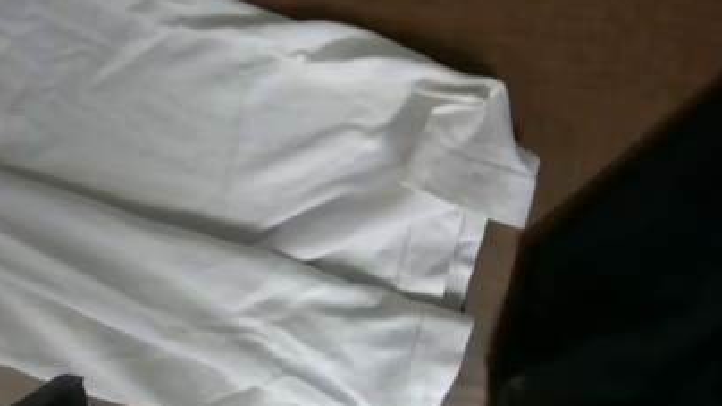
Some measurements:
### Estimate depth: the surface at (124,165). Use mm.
About 315 mm

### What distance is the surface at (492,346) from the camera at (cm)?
About 31.8 cm

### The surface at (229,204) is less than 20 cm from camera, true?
No

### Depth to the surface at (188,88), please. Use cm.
About 30.8 cm

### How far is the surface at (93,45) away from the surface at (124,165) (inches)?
About 2.7 in

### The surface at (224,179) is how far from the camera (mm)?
About 312 mm

